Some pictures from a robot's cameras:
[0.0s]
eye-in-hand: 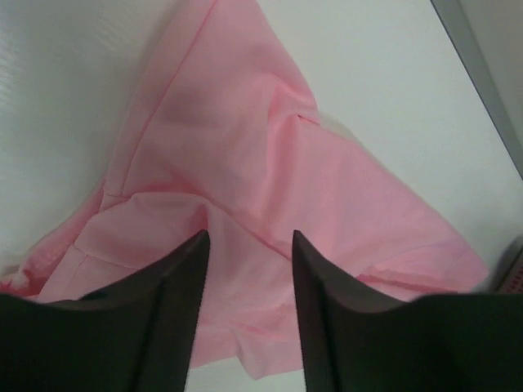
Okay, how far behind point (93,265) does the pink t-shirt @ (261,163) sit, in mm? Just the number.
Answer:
38
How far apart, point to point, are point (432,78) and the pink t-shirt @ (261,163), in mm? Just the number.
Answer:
183
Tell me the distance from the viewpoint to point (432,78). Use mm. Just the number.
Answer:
274
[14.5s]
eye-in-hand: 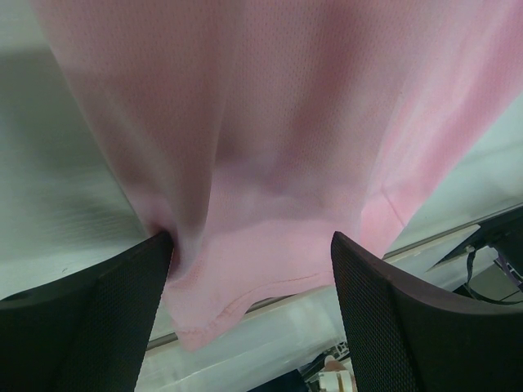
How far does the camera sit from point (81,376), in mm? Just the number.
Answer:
77
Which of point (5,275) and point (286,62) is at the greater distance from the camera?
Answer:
point (5,275)
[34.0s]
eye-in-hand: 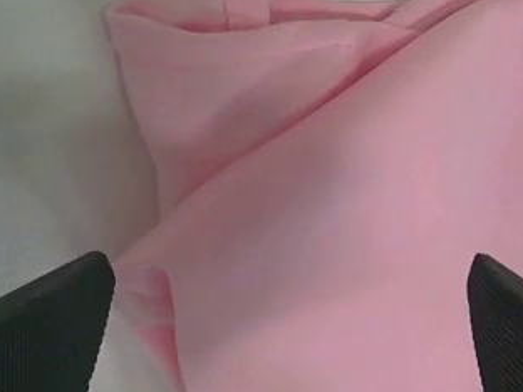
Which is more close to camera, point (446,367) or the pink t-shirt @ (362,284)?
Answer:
pink t-shirt @ (362,284)
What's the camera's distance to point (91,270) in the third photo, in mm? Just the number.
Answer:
139
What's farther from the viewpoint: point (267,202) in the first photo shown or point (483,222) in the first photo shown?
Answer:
point (483,222) in the first photo shown
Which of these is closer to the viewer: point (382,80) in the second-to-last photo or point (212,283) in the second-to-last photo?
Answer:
point (382,80) in the second-to-last photo
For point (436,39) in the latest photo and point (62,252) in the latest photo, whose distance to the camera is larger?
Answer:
point (436,39) in the latest photo
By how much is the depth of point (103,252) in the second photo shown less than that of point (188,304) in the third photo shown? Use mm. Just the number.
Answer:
61
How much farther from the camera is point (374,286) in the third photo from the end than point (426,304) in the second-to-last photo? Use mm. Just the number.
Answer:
268
